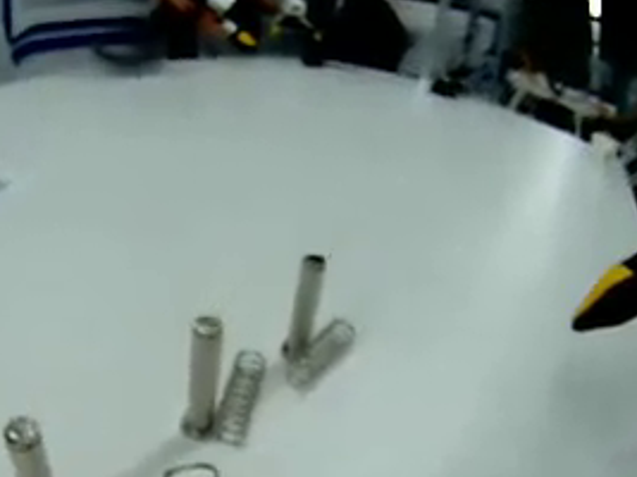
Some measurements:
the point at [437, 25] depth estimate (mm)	2206
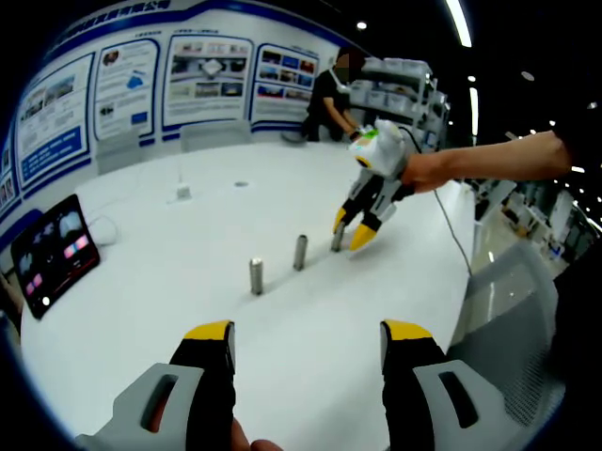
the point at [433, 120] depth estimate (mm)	2390
